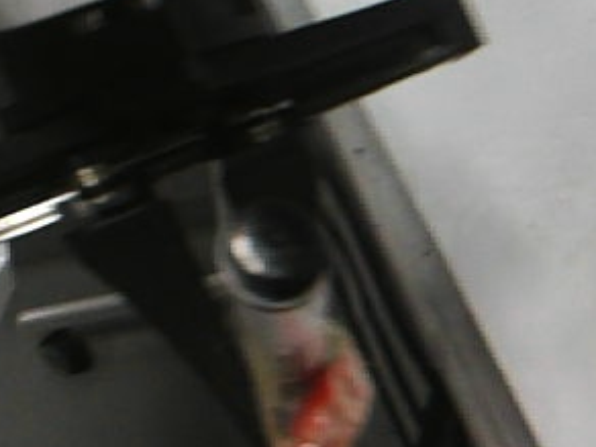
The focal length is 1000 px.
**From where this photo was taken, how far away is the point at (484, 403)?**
About 0.306 metres

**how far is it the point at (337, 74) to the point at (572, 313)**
About 0.126 metres

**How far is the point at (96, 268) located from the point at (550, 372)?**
About 0.148 metres

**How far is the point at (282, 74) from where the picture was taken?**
About 0.214 metres

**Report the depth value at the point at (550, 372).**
About 0.295 metres

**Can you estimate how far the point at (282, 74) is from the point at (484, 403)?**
About 0.141 metres

